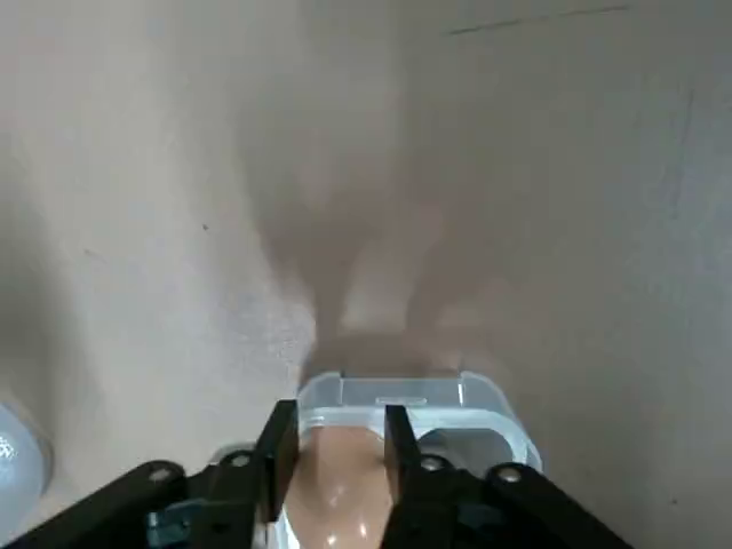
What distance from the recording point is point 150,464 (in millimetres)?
105

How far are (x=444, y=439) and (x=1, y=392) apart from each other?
0.675ft

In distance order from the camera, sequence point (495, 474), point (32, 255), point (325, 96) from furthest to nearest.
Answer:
point (32, 255) → point (325, 96) → point (495, 474)

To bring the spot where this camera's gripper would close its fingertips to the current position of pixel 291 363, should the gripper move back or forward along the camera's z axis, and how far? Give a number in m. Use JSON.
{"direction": "forward", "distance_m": 0.040}

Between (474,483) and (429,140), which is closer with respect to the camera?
(474,483)

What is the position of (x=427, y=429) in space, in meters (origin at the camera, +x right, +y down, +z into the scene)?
(0.022, 0.055, 0.165)

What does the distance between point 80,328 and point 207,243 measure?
0.243ft

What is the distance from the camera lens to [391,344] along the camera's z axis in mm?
191

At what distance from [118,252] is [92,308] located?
3.0 cm

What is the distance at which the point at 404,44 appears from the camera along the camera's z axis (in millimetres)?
155

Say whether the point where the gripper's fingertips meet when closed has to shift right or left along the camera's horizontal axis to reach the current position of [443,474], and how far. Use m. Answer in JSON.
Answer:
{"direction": "right", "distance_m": 0.026}

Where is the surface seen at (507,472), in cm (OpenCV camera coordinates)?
(3.2, 4.4, 10.2)

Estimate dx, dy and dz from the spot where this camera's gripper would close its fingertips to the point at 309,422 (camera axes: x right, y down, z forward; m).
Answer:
(-0.013, 0.000, 0.001)

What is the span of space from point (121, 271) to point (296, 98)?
10.3 cm

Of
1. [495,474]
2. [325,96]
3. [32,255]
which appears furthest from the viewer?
[32,255]

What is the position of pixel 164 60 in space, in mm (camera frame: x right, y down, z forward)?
(-74, -80, 160)

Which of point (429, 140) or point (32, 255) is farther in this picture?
point (32, 255)

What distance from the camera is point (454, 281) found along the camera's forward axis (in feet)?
0.594

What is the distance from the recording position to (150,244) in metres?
0.182

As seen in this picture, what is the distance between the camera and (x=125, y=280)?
188mm

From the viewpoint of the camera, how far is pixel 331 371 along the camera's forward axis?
7.71 inches

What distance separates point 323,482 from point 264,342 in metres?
0.069

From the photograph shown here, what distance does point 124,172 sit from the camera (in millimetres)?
173

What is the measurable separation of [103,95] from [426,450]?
186mm

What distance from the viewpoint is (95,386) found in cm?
20.5

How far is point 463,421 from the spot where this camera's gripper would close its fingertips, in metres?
0.045
